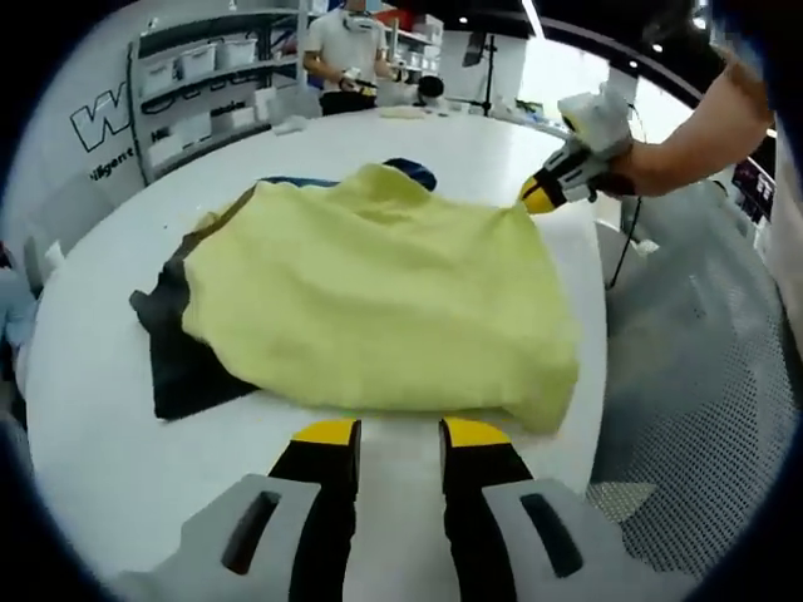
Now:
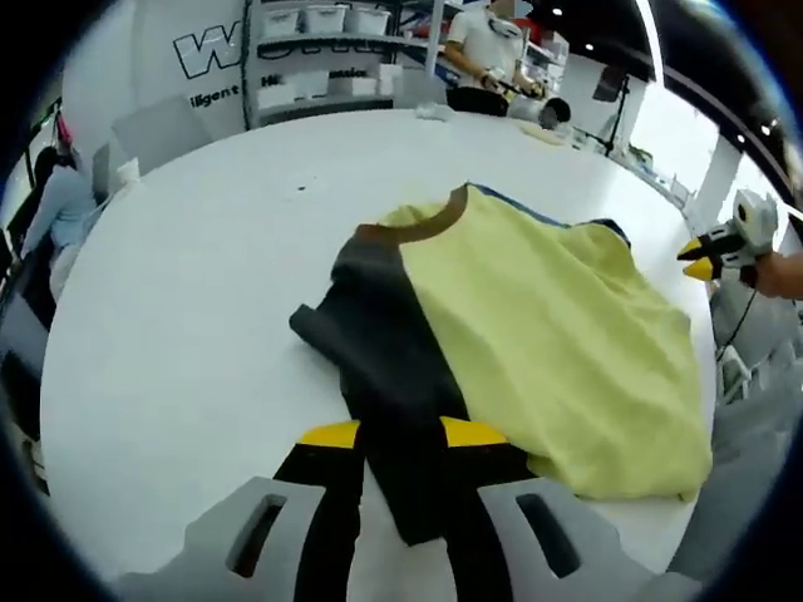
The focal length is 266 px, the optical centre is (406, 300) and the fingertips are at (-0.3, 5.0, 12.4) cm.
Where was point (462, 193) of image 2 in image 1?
[252, 189]
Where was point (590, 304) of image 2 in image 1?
[350, 242]
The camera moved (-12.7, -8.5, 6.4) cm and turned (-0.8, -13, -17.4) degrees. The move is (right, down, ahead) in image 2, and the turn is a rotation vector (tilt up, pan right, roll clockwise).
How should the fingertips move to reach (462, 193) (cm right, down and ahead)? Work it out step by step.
Match in image 1: (252, 189)
Lens distortion: too large to triangulate
Estimated depth ≈ 26.4 cm
Right of the camera ≈ 6.0 cm
Down from the camera ≈ -11.3 cm
From the fingertips = (right, down, depth) − fingertips = (6.0, -11.3, 26.4) − (-0.3, 5.0, 12.4) = (6.3, -16.3, 14.0) cm
Between the fingers? no
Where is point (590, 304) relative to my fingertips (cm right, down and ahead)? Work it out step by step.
Match in image 1: (350, 242)
Lens distortion: too large to triangulate
Estimated depth ≈ 17.9 cm
Right of the camera ≈ 14.9 cm
Down from the camera ≈ 0.3 cm
From the fingertips = (right, down, depth) − fingertips = (14.9, 0.3, 17.9) − (-0.3, 5.0, 12.4) = (15.2, -4.7, 5.5) cm
Between the fingers? no
